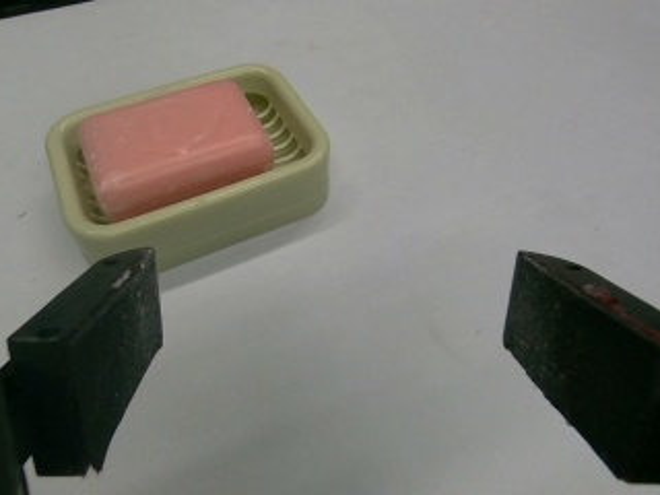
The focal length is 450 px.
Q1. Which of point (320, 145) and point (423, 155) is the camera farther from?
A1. point (423, 155)

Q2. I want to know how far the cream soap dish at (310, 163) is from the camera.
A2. 0.200 m

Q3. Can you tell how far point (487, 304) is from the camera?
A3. 0.205 m

